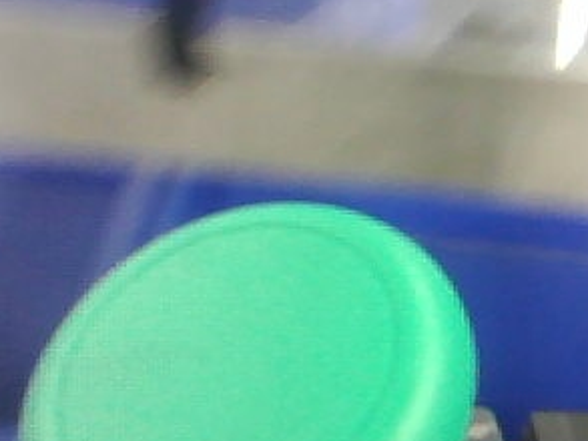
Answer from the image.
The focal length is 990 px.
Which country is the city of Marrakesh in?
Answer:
Marrakesh is in Morocco.
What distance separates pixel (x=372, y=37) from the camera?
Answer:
278 millimetres
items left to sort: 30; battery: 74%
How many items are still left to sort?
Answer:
30 items
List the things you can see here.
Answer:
A rounded green object, a blue surface, a greyish-beige band, a blurry dark shape at the top and small grey parts at the lower right.
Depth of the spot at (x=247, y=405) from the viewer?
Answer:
83 millimetres
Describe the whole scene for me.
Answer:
A smooth, rounded object fills much of the lower part of the view, in front of a blue surface. Behind that is a blurry greyish-beige band, with a dark shape near the top and a bright patch in the upper right corner.
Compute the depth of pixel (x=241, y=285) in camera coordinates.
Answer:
94 millimetres
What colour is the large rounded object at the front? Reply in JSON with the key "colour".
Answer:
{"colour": "green"}
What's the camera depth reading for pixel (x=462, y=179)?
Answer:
304 millimetres
